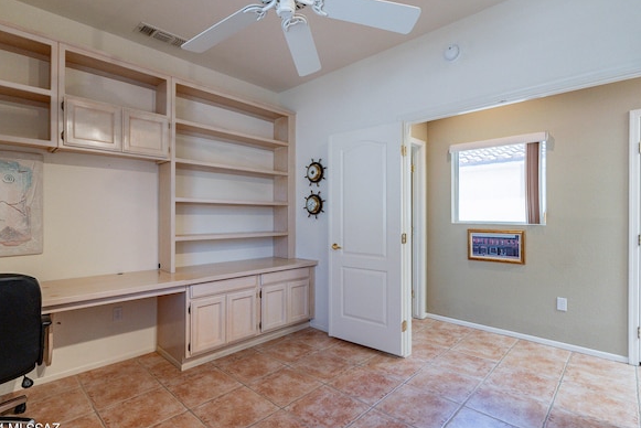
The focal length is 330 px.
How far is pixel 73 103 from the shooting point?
7.76ft

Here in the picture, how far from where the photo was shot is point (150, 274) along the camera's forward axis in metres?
2.87

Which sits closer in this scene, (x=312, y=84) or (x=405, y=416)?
(x=405, y=416)

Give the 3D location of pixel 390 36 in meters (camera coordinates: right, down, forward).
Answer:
(0.60, -1.52, 2.86)

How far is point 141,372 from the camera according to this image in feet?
8.81

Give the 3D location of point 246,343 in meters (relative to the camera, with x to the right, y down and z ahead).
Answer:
(-0.72, 1.26, 3.21)

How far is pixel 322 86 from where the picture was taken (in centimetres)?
369

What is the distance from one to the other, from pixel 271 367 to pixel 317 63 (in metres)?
2.38

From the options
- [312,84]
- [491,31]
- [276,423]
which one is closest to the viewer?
[276,423]

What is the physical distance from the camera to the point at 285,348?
322 centimetres

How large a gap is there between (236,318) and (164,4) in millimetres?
2577

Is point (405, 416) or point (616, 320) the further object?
point (616, 320)

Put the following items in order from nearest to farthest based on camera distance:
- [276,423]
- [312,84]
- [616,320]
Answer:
[276,423], [616,320], [312,84]

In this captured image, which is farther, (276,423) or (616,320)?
(616,320)

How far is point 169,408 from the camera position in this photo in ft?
7.14

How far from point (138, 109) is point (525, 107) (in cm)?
370

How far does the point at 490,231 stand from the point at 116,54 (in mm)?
4033

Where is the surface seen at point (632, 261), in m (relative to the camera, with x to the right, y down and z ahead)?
(2.64, 0.41, 2.84)

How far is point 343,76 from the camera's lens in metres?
3.49

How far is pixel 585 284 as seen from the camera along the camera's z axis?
3.09 metres

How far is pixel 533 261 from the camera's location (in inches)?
133

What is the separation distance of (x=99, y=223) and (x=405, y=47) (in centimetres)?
306

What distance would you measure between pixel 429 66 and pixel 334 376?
2.67 m
